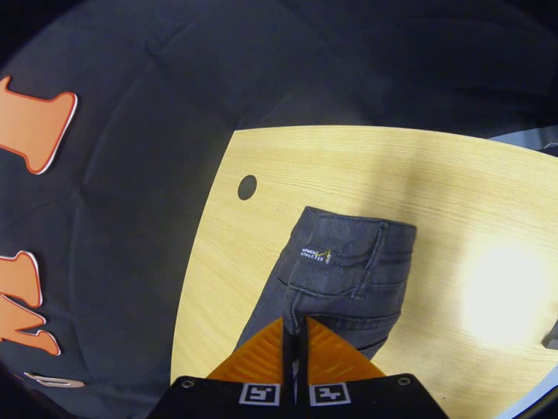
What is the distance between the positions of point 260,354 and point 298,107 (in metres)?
0.658

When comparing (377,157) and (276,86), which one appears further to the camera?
(276,86)

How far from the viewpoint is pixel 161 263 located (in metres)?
0.460

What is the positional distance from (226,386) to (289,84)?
2.150ft

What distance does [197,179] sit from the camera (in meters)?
0.490

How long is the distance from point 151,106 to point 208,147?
0.567 feet

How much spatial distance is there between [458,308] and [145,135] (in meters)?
0.557

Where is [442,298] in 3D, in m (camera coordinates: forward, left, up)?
(0.187, -0.175, -0.106)

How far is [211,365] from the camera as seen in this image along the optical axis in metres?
0.389

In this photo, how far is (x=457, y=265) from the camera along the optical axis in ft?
0.618

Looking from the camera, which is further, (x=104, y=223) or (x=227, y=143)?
(x=227, y=143)

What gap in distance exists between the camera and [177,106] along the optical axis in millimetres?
397

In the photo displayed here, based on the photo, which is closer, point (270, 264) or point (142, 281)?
point (270, 264)

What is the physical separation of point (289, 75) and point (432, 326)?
0.645 m

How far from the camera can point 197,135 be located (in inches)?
17.99

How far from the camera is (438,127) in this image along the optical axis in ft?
2.044

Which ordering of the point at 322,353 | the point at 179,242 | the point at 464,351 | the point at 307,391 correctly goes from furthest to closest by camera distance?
1. the point at 179,242
2. the point at 464,351
3. the point at 322,353
4. the point at 307,391

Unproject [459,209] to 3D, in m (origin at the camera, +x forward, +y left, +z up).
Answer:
(0.203, -0.200, 0.004)

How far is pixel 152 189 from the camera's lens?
410mm

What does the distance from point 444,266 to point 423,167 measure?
0.446 feet

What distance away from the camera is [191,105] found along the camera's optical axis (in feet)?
1.382

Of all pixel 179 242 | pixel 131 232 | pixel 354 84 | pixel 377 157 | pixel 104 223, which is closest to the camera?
pixel 377 157

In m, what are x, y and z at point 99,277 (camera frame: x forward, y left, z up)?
(0.345, 0.365, -0.147)
